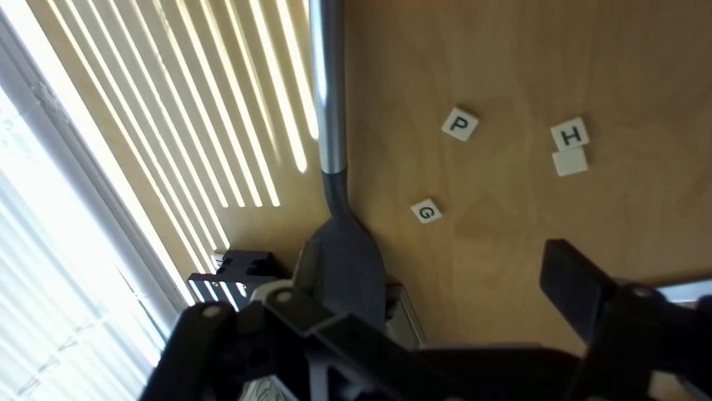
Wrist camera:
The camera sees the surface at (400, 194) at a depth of 32.6 centimeters.
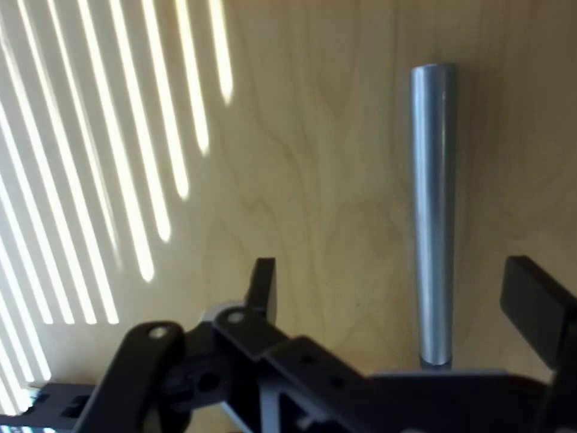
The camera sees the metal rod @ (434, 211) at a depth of 22.1 centimeters.
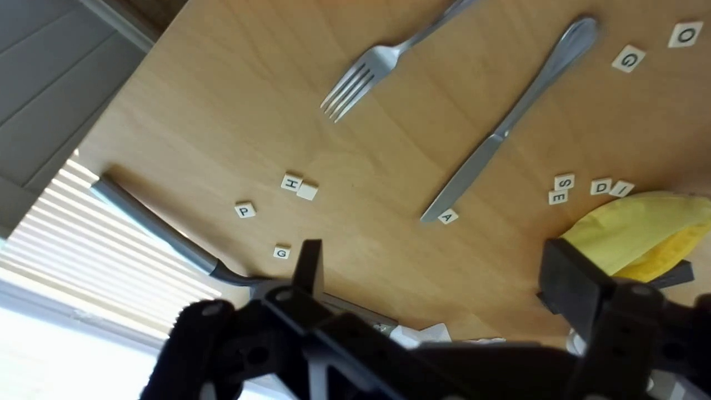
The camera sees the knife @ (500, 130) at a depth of 37.9 centimeters.
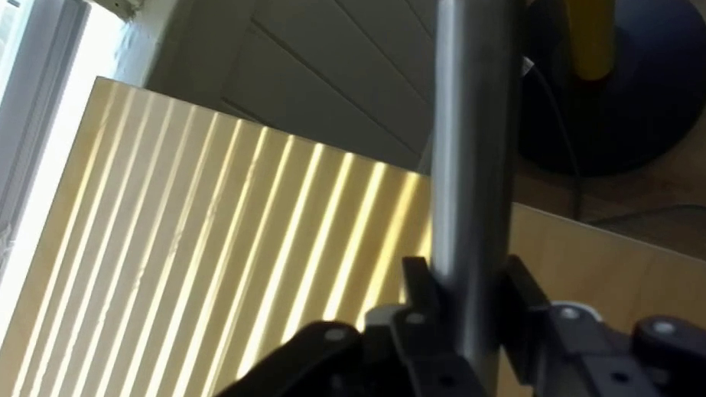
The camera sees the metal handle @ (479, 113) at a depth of 13.6 centimeters.
